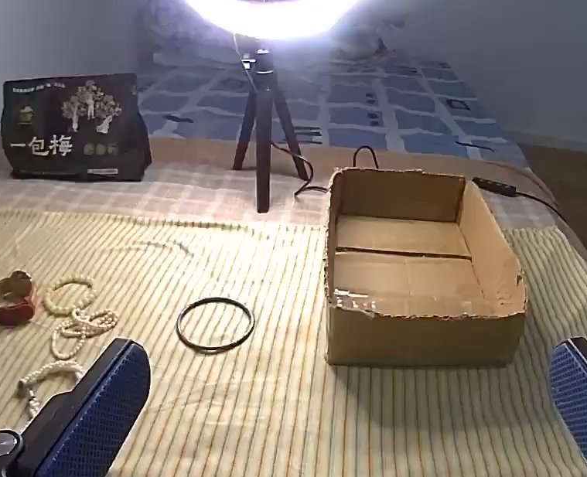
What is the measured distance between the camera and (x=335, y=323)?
1.178 ft

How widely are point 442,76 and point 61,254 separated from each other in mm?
1302

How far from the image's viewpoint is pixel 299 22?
0.536 m

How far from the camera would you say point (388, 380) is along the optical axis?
0.370m

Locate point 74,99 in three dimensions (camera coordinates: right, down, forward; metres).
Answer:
(-0.322, -0.193, 0.618)

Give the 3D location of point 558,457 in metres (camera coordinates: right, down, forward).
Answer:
(0.194, 0.171, 0.292)

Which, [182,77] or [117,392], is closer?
[117,392]

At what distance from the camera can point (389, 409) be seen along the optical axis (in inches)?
13.60

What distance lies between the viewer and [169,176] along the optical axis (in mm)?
676

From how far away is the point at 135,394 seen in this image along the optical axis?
0.104 metres

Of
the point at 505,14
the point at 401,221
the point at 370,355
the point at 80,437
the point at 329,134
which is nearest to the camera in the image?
the point at 80,437

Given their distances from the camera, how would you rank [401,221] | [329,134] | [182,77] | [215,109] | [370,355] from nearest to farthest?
1. [370,355]
2. [401,221]
3. [329,134]
4. [215,109]
5. [182,77]

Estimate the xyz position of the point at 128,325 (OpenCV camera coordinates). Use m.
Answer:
(-0.151, 0.081, 0.413)

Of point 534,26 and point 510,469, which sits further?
point 534,26

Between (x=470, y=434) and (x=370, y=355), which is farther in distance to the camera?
(x=370, y=355)

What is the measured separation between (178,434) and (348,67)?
3.869ft

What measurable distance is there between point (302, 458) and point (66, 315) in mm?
262

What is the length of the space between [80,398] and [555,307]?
470 mm

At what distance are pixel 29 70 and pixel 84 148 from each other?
38.1 centimetres

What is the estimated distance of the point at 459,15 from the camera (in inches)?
62.54

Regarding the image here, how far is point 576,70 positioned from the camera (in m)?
1.617

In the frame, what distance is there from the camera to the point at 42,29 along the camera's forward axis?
839mm

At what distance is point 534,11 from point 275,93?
1495 mm
